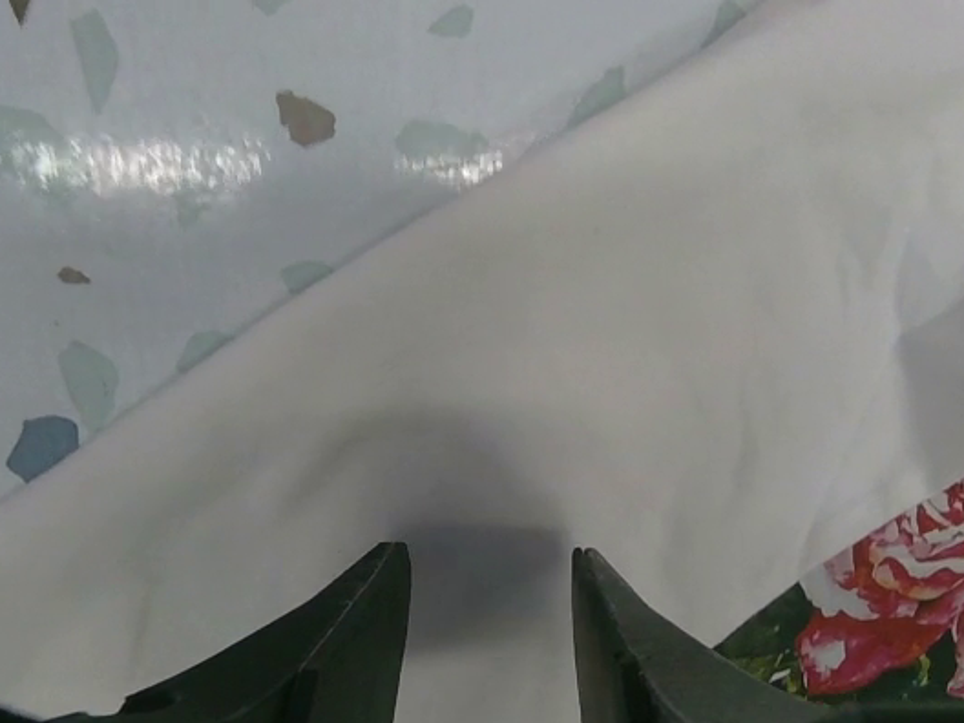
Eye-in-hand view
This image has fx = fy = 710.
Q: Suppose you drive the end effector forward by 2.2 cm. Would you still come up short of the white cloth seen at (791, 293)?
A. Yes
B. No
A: A
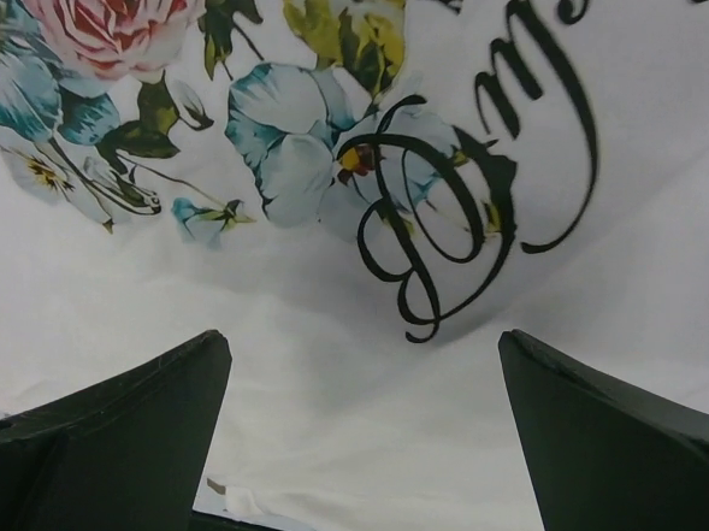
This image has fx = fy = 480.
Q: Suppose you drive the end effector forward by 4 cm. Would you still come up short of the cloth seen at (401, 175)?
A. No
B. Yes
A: A
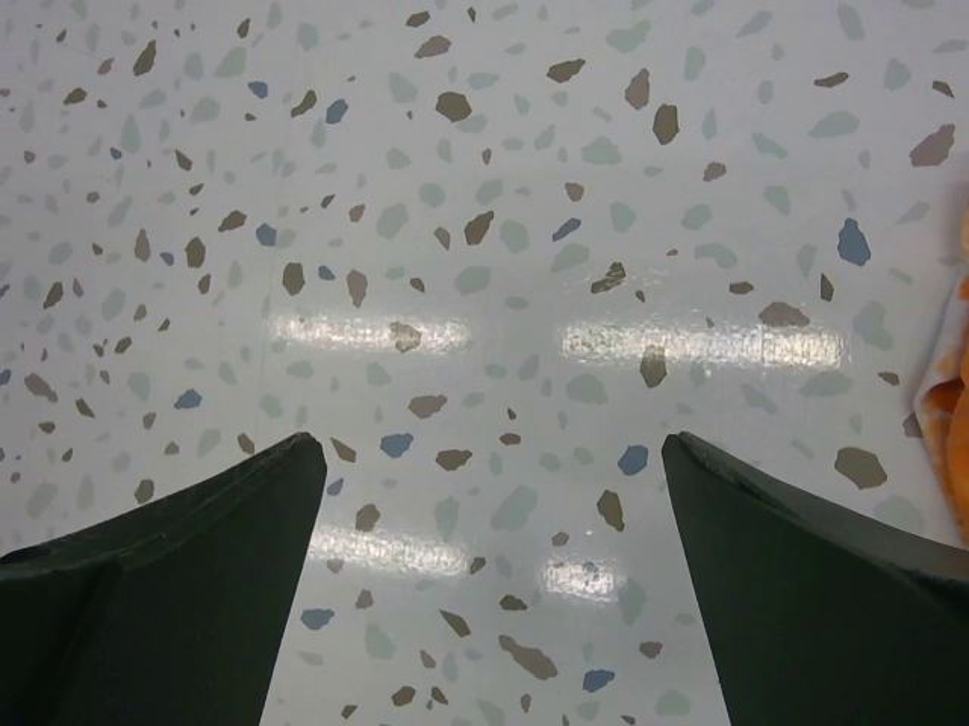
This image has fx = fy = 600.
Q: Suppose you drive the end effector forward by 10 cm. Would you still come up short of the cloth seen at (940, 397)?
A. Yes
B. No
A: B
